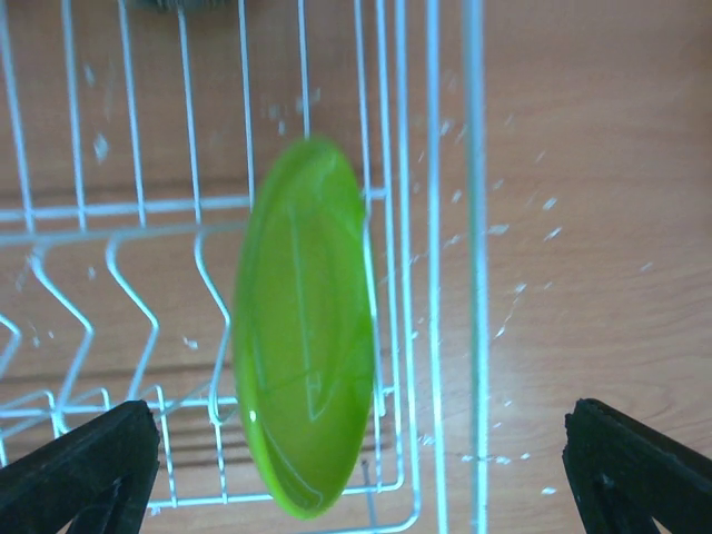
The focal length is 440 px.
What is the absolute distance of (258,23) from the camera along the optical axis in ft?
0.774

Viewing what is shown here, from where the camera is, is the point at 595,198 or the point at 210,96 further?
the point at 595,198

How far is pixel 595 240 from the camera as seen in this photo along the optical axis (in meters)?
0.267

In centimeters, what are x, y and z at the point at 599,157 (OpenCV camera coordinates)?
(14.8, -6.6, 25.8)

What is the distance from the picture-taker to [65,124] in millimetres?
237

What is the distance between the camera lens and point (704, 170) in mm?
263

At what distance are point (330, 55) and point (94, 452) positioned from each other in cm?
22.7

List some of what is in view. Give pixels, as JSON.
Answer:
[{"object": "plate", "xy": [303, 323]}]

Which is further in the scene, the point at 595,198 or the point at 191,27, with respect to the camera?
the point at 595,198

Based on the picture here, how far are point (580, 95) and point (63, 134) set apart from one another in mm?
294

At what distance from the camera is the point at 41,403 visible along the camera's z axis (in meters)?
0.261

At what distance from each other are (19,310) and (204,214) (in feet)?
0.404

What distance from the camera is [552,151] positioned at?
256 mm

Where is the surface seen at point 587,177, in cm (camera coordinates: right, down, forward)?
(14.2, -5.5, 26.0)

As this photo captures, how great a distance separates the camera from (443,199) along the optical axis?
0.257 meters

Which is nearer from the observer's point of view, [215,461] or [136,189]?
[136,189]

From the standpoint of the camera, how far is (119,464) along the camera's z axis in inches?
3.16

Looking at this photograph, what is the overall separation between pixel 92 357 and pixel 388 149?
0.704ft
